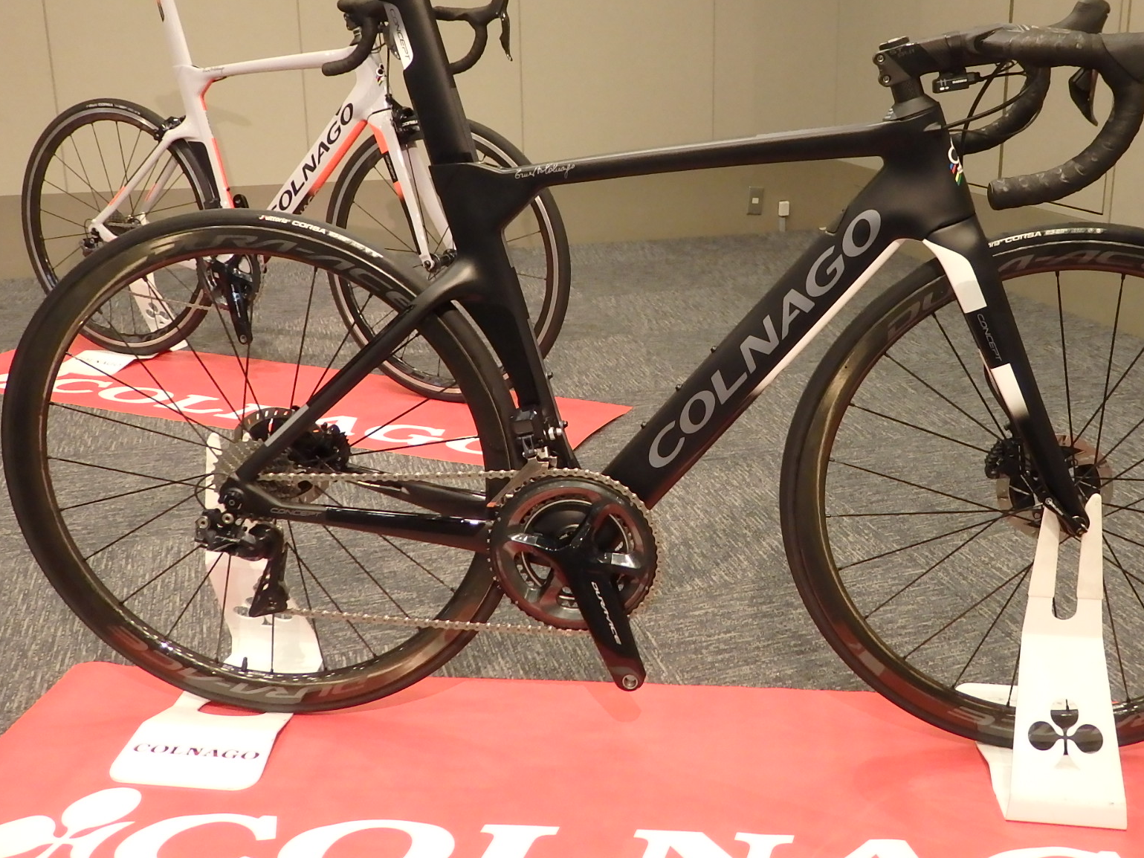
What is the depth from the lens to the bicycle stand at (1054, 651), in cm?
137.1
